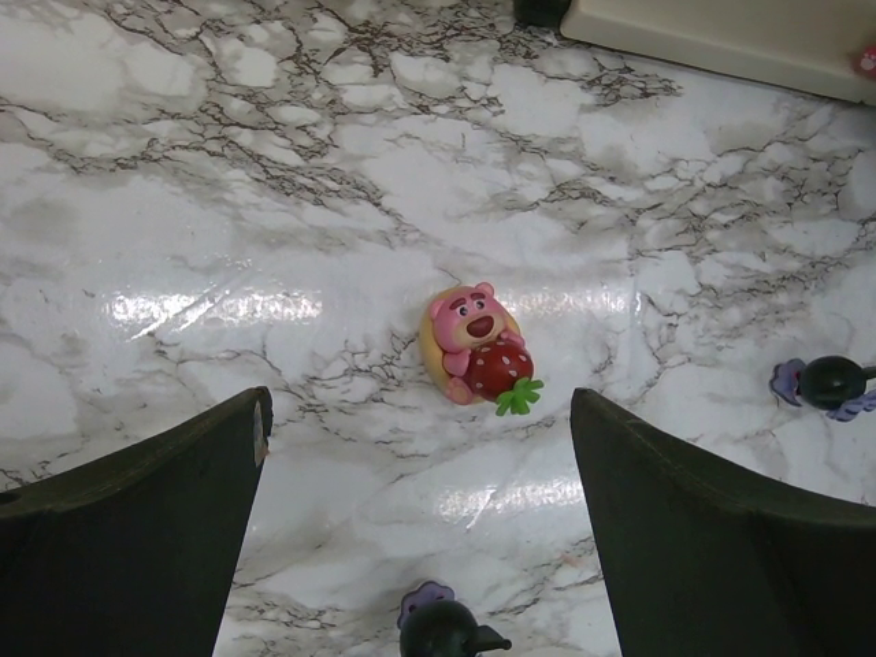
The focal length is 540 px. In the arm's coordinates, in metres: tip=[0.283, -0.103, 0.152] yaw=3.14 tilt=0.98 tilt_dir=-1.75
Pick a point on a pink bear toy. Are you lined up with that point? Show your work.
Pink bear toy: at (479, 360)
Going straight down, the gripper lands at: (363, 393)
Gap right in the image: about 0.049 m
Gap up in the image: about 0.015 m
Image right, in the arm's axes = (cos(yaw), sin(yaw)) = (cos(3.14), sin(3.14)) = (-1.000, 0.002)
Image up, in the arm's axes = (-sin(yaw), cos(yaw)) = (-0.002, -1.000)
Move = gap right * image right + gap up * image up = 0.049 * (-1.000, 0.002) + 0.015 * (-0.002, -1.000) = (-0.049, -0.015) m
Goal = tip + move = (0.283, -0.103) + (-0.049, -0.015) = (0.234, -0.118) m
Length of the move = sqrt((-0.049)^2 + (-0.015)^2) = 0.051 m
Lined up (within 0.02 m)? 0.051 >= 0.02, so no
